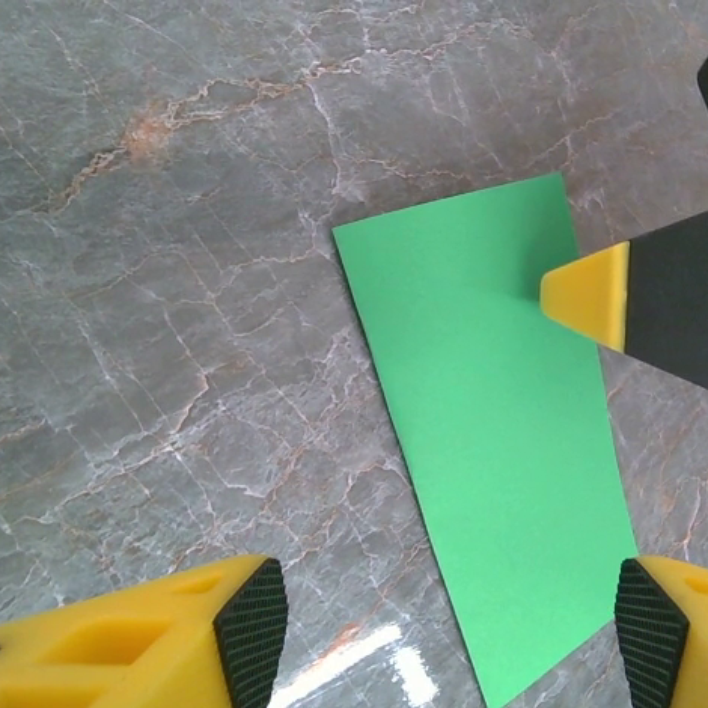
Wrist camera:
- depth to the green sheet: 9.6 in
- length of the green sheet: 7.9 in
